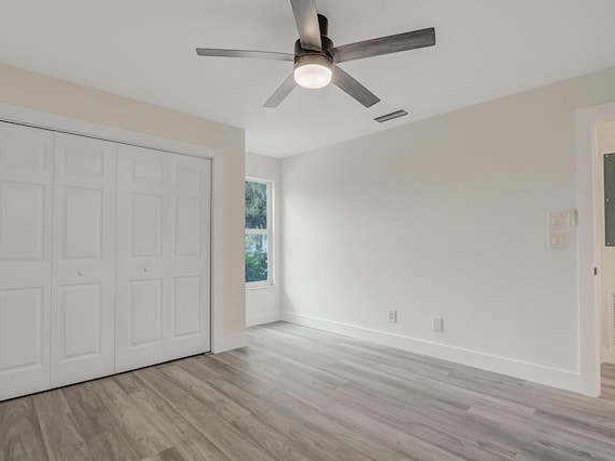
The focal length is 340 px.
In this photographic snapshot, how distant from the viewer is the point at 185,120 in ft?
11.2

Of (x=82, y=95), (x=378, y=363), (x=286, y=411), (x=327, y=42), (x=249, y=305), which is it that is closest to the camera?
(x=327, y=42)

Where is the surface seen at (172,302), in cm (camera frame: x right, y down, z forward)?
(-135, 72, 334)

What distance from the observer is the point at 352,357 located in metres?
3.46

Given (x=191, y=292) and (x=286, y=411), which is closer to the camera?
(x=286, y=411)

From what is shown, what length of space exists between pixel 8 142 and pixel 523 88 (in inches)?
162

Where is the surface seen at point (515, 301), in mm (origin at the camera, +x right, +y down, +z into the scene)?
(1806, 617, 3053)

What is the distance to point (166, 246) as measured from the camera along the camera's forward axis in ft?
10.8

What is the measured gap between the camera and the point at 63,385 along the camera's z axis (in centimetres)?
265

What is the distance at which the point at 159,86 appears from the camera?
9.20ft

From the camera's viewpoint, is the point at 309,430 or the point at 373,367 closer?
the point at 309,430

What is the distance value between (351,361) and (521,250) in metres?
1.82

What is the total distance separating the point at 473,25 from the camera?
2.10m

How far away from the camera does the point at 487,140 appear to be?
127 inches

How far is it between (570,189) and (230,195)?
311 centimetres

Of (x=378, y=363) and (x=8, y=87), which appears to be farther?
(x=378, y=363)

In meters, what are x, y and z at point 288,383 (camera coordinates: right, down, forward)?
(-0.16, 1.26, 2.80)

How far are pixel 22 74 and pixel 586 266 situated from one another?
4546mm

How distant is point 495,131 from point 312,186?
231 centimetres

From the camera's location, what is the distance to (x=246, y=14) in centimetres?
194

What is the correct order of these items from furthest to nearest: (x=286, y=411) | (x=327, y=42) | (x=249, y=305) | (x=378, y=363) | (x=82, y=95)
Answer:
(x=249, y=305) → (x=378, y=363) → (x=82, y=95) → (x=286, y=411) → (x=327, y=42)

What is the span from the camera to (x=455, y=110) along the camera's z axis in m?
3.43

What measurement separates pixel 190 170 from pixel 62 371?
2.08 m
